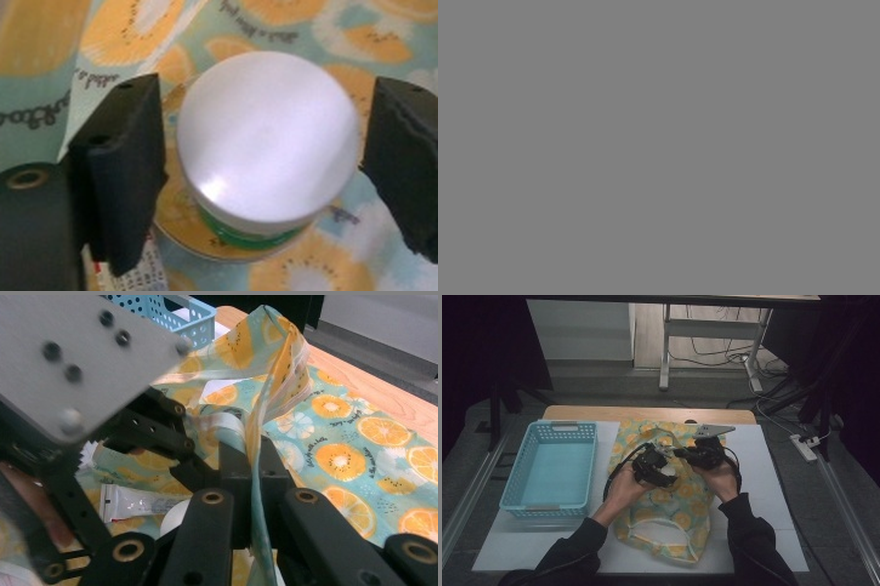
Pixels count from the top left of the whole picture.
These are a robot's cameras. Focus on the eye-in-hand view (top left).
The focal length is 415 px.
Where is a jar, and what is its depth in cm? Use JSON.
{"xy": [261, 147], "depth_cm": 8.1}
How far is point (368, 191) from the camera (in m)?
0.166
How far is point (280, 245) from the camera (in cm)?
13.9
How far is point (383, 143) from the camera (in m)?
0.101
